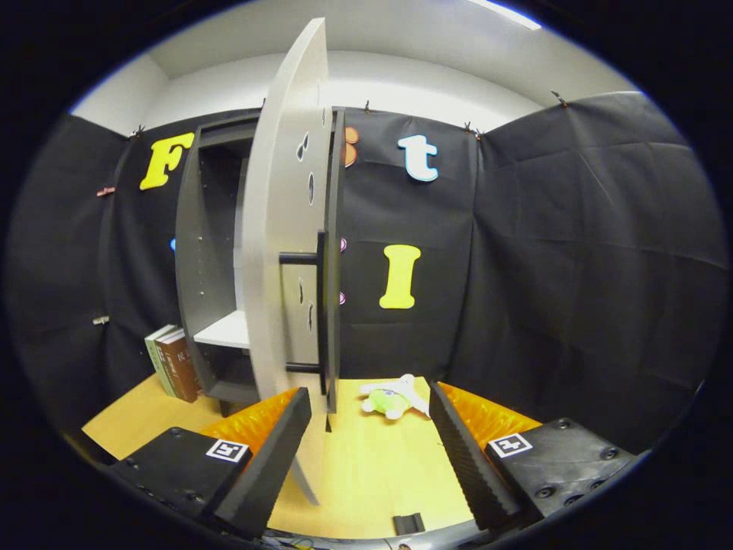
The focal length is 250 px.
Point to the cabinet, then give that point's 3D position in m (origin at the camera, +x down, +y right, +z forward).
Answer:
(207, 252), at (-0.074, -0.427, 0.575)

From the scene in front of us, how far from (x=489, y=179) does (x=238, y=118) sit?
35.55 inches

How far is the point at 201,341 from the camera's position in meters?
0.49

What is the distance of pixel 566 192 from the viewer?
1.765ft

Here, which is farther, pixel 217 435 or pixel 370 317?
pixel 370 317

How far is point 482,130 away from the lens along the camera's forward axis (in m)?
0.89

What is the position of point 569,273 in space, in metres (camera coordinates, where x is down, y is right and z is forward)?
(-0.012, 0.586, 0.551)

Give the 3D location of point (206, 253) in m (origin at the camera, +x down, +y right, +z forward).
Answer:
(-0.071, -0.428, 0.571)

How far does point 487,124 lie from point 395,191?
66.5 centimetres

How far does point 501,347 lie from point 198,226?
1062 mm

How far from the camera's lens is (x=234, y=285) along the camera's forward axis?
0.74m

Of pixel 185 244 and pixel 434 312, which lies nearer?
pixel 185 244

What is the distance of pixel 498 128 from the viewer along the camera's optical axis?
75.5 centimetres

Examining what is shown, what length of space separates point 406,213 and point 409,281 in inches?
11.34

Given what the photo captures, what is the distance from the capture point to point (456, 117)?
34.33 inches

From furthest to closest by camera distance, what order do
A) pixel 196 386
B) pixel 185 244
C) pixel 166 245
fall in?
pixel 166 245, pixel 196 386, pixel 185 244

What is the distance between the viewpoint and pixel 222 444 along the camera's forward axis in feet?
0.21

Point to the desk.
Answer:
(364, 474)

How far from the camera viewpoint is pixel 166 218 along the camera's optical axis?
0.75 m
